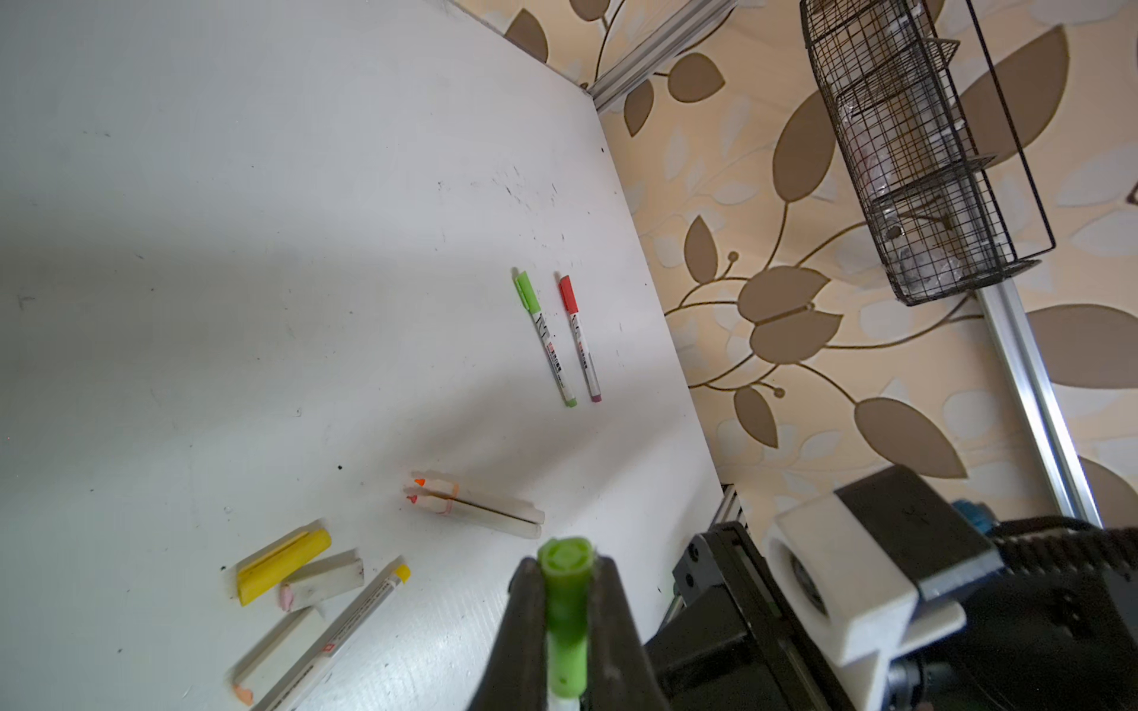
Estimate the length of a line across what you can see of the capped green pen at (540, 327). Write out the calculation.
Actual size ≈ 13.9 cm
Edge pixels: (519, 275), (573, 405)
Apparent size = sqrt((573 - 519)^2 + (405 - 275)^2) = 141 px
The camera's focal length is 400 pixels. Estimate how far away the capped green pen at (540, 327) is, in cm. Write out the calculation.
Depth = focal length * actual size / apparent size = 400 * 13.9 / 141 = 39.4 cm
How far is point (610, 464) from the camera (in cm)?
45.3
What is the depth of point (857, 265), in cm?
58.9
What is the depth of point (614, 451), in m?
0.47
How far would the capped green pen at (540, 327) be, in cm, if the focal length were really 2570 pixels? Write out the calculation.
Depth = focal length * actual size / apparent size = 2570 * 13.9 / 141 = 253.4 cm
